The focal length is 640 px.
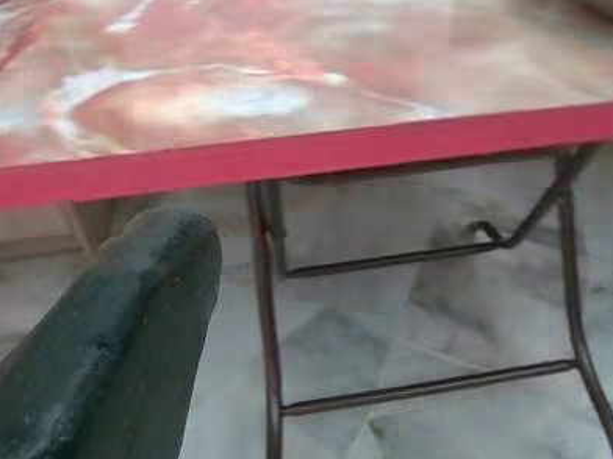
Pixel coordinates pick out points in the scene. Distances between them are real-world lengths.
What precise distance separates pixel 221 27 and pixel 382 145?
0.135 m

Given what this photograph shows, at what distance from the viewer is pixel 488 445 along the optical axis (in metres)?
0.914

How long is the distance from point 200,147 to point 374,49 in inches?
4.14

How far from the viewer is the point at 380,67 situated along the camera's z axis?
0.284m

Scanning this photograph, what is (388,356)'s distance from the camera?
1068 millimetres

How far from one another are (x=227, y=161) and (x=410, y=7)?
0.516ft

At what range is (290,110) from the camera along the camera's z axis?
0.261m

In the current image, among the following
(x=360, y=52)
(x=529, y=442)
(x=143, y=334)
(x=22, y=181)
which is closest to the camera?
(x=143, y=334)

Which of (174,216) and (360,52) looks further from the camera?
(360,52)

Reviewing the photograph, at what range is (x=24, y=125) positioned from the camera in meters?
0.268

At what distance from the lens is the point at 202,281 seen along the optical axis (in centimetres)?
9.7

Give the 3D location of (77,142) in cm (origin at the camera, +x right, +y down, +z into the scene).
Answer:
(-8.7, -3.4, 25.4)

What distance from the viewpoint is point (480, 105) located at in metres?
0.250

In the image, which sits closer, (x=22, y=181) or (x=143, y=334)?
(x=143, y=334)

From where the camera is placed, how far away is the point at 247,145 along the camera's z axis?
246mm

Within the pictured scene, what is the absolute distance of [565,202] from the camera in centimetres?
80.4

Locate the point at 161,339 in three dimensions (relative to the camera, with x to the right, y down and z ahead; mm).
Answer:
(-17, 13, 79)

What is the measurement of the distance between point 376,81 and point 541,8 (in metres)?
0.120

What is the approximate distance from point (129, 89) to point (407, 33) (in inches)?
5.30

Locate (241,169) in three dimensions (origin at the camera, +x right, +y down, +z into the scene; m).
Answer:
(-0.024, -0.023, 0.249)

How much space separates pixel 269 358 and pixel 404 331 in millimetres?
342

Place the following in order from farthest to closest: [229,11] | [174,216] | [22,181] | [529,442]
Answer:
1. [529,442]
2. [229,11]
3. [22,181]
4. [174,216]

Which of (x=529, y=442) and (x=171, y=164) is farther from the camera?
(x=529, y=442)
